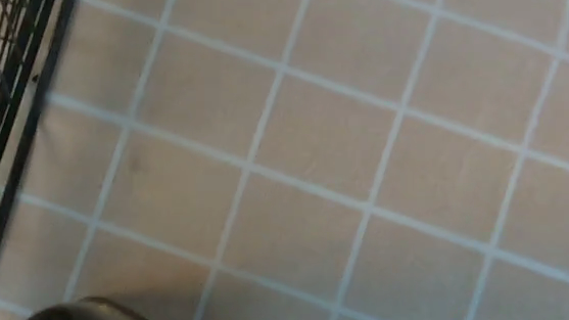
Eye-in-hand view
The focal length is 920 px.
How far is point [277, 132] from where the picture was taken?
approx. 36.3 cm
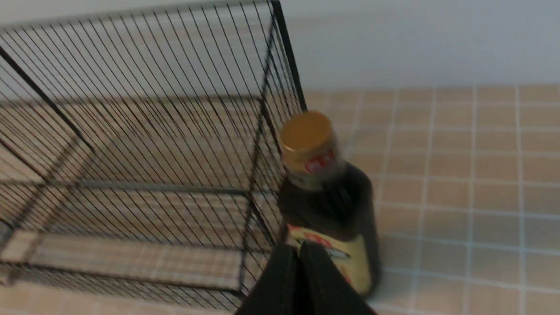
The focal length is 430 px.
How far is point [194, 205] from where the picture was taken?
approx. 55.0 cm
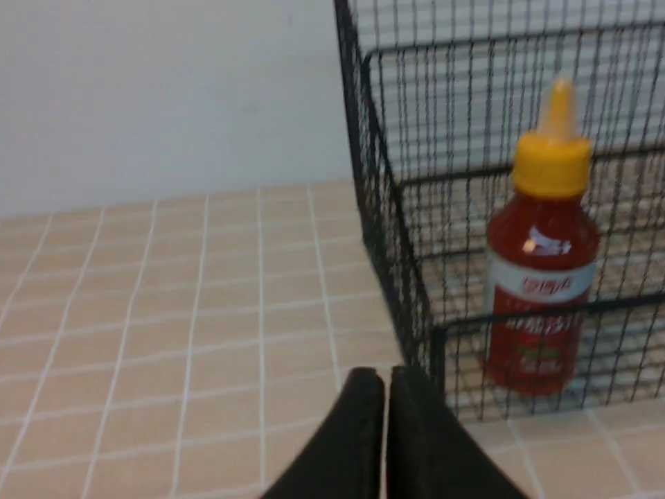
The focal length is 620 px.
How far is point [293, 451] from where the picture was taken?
approx. 35.4 cm
